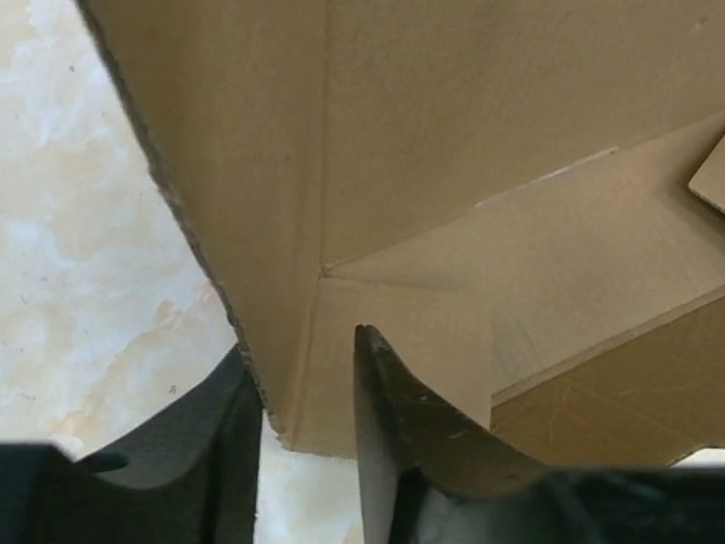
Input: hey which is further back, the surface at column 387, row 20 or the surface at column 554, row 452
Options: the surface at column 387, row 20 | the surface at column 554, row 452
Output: the surface at column 554, row 452
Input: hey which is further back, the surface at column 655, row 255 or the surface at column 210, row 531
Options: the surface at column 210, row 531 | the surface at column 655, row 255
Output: the surface at column 655, row 255
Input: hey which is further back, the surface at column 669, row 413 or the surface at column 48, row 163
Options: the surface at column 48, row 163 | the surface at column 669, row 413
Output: the surface at column 48, row 163
